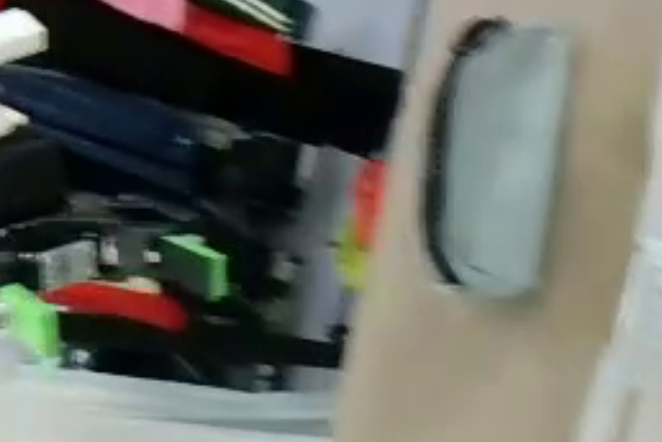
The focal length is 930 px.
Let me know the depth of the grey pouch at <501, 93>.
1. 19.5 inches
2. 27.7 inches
2
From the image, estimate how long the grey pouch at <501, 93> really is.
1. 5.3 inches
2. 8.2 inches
2
